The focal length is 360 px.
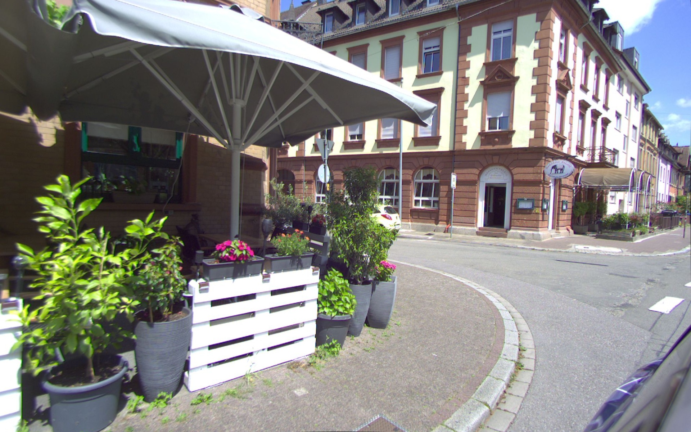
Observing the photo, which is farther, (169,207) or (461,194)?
(461,194)

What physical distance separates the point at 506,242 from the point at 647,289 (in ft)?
28.4

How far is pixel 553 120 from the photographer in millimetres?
17006

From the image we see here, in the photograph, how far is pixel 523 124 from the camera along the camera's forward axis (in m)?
16.9

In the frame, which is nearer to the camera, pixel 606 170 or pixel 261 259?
pixel 261 259

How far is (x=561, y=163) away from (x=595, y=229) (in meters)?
8.88

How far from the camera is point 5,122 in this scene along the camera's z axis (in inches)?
176

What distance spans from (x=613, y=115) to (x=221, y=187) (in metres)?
29.2

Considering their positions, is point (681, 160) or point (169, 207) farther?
point (681, 160)

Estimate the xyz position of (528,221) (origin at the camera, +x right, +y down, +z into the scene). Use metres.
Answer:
(8.85, 0.44, 16.85)

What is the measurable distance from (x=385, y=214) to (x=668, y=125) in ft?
136

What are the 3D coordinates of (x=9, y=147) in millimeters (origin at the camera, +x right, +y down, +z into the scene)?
(-4192, -786, 4517)

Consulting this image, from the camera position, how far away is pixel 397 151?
66.6ft

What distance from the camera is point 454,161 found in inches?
734

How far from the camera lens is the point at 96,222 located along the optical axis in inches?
204

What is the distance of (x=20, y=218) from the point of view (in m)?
4.62

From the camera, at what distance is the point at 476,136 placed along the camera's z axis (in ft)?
59.2

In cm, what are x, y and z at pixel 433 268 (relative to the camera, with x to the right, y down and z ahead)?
(228, 135, 879)

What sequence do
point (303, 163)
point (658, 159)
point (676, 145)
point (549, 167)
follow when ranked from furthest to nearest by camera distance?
point (676, 145)
point (658, 159)
point (303, 163)
point (549, 167)

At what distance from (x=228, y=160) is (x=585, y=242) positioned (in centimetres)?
1558

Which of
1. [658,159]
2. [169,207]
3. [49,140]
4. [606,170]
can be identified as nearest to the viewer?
[49,140]

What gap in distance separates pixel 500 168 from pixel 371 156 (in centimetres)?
719

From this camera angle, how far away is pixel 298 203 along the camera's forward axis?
287 inches
